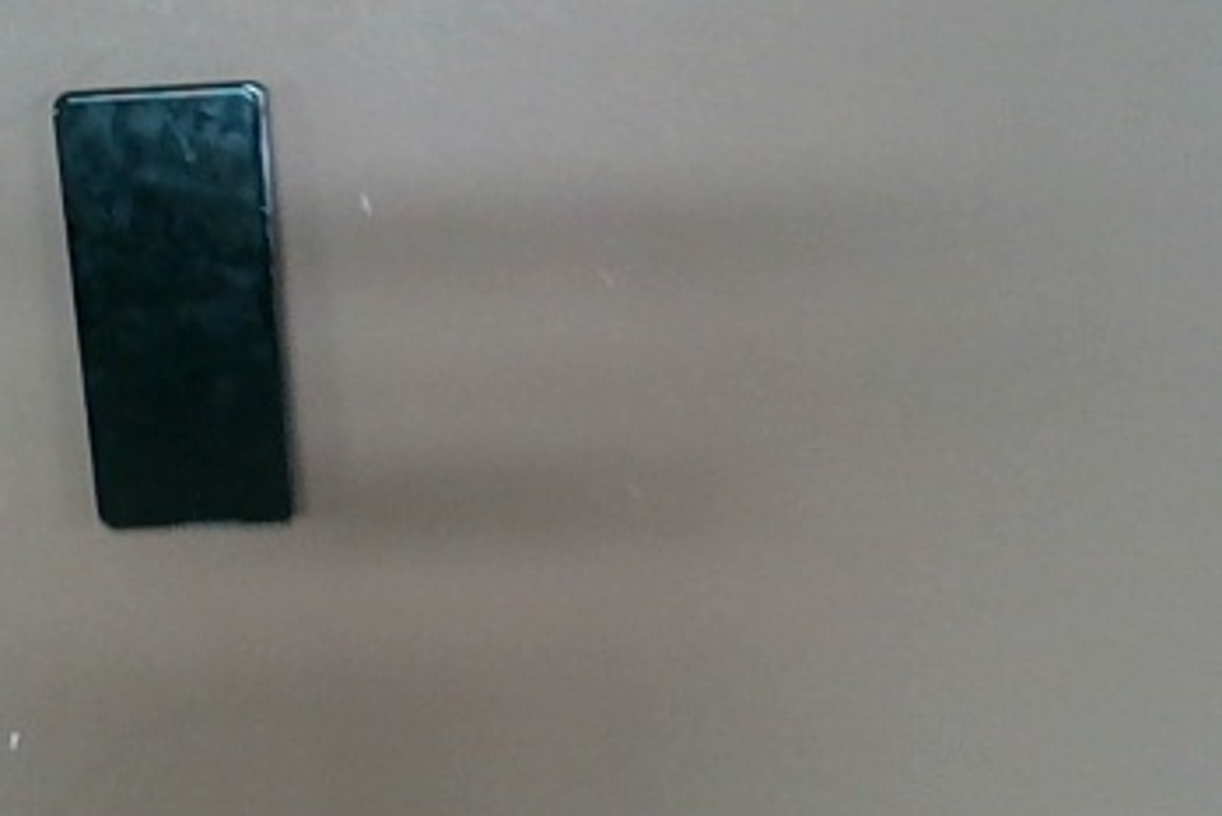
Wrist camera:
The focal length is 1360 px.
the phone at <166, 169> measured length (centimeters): 15.3
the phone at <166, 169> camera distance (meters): 0.458
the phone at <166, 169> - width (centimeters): 7.2
